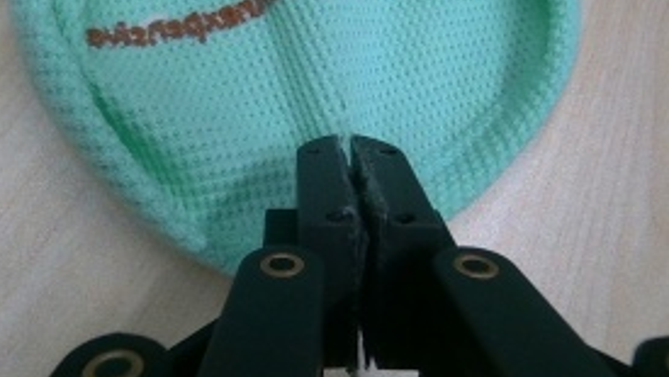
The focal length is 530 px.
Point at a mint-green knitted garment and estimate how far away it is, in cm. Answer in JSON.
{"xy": [271, 1], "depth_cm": 10.9}
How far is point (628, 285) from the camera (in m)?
0.123
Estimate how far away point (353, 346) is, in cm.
7.6
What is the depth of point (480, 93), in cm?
11.7
